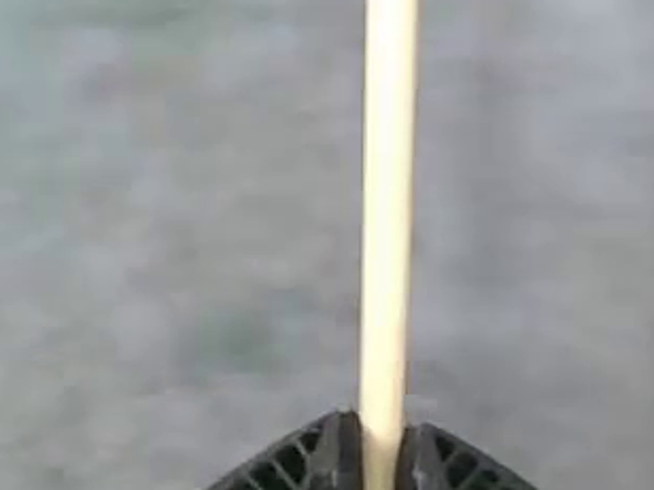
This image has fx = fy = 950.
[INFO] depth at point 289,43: 0.141m.
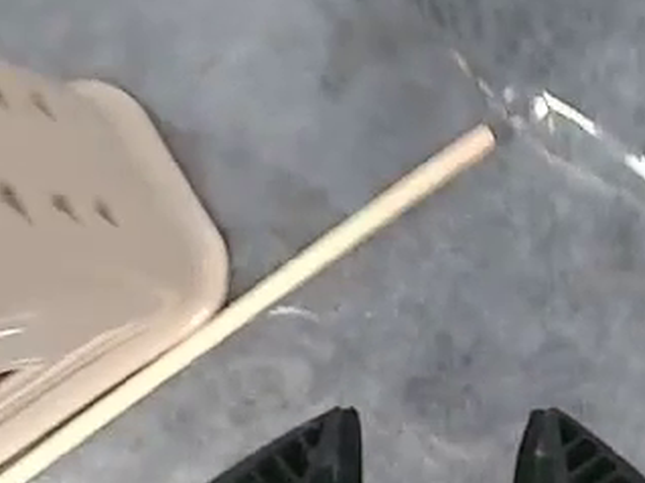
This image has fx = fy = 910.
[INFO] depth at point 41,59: 0.256m.
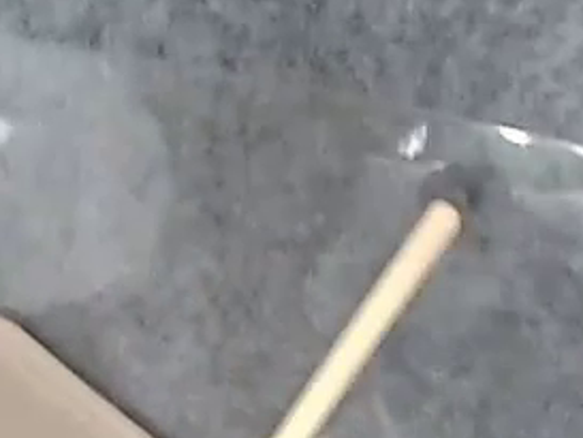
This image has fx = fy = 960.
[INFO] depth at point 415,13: 0.171m.
